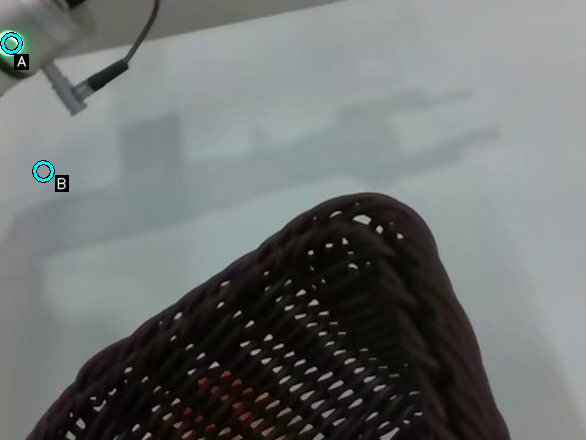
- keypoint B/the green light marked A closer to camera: the green light marked A
